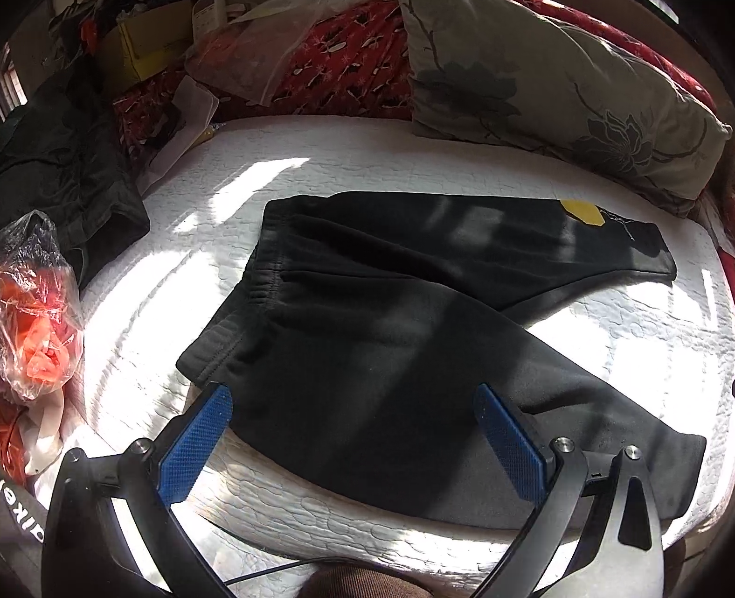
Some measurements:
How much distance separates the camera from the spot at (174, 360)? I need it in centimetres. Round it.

23 cm

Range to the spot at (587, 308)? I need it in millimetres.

238 mm

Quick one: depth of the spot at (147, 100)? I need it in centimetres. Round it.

44 cm

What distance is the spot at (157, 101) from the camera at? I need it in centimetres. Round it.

45 cm

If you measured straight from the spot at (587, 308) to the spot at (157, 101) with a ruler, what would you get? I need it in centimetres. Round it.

94 cm

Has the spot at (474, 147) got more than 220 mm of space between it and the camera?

yes

